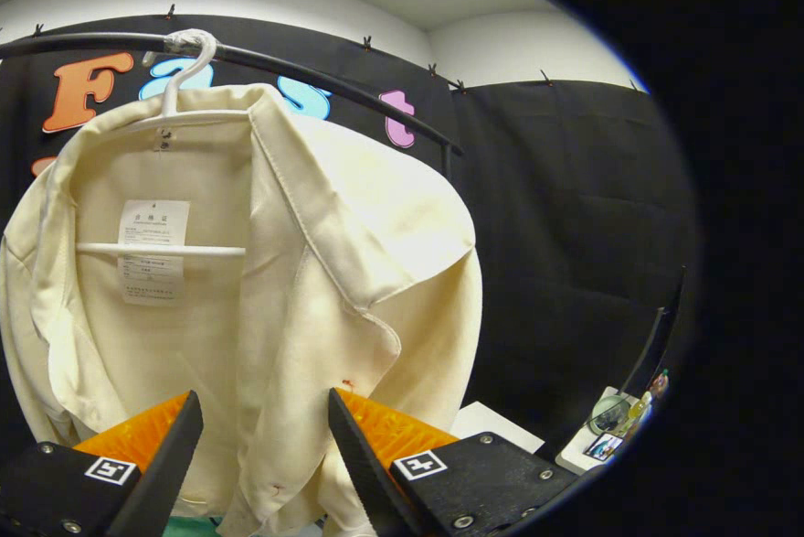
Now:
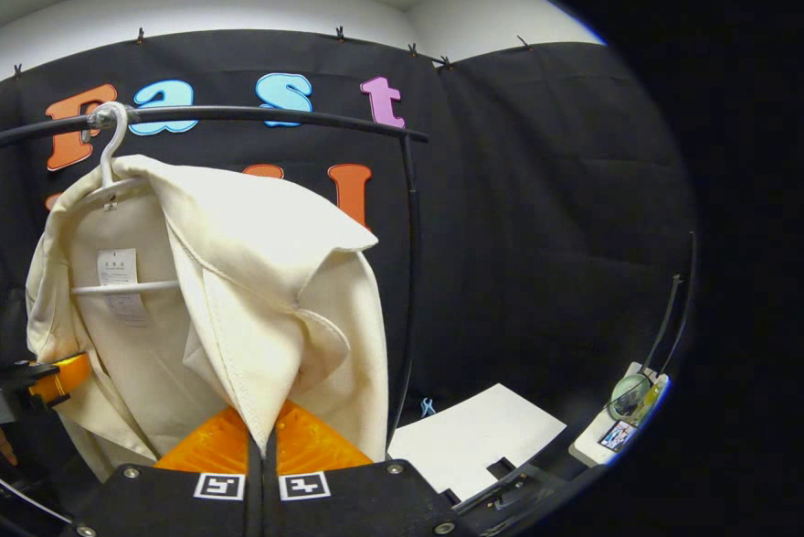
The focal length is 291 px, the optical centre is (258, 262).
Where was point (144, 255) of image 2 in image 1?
[198, 212]
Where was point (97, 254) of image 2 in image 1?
[124, 204]
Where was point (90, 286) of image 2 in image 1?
[107, 243]
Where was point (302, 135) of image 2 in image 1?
hidden
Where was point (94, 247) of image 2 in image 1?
[123, 194]
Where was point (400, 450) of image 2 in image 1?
hidden
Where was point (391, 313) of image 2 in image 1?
hidden
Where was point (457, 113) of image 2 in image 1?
[464, 137]
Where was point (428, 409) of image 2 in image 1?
hidden
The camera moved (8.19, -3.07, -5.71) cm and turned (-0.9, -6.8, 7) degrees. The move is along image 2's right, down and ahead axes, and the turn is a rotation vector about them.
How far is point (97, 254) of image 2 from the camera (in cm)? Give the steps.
Match in image 1: (124, 204)
Lens distortion: too large to triangulate
Estimated depth ≈ 25.9 cm
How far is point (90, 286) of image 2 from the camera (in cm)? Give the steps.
Match in image 1: (107, 243)
Lens distortion: too large to triangulate
Estimated depth ≈ 26.2 cm
